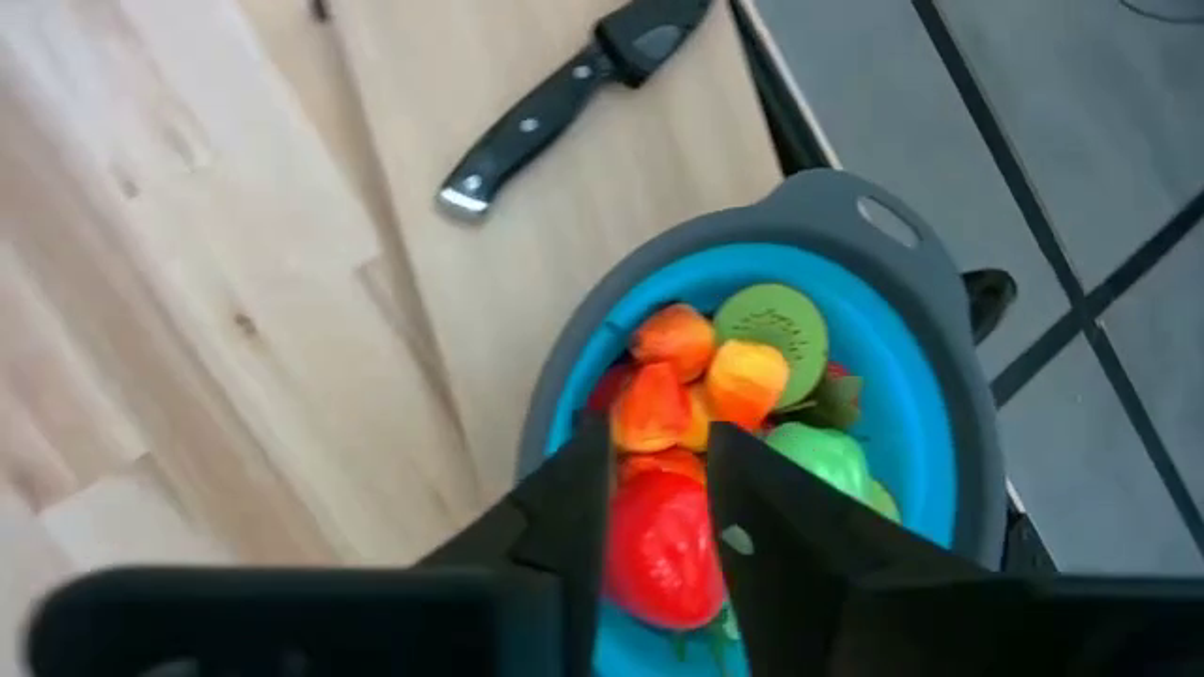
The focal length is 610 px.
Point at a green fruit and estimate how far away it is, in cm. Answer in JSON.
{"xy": [817, 448], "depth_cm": 22.2}
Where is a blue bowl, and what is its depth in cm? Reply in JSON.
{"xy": [885, 284], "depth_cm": 24.4}
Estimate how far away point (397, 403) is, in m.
0.292
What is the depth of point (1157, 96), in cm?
197.4
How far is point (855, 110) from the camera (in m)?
1.540
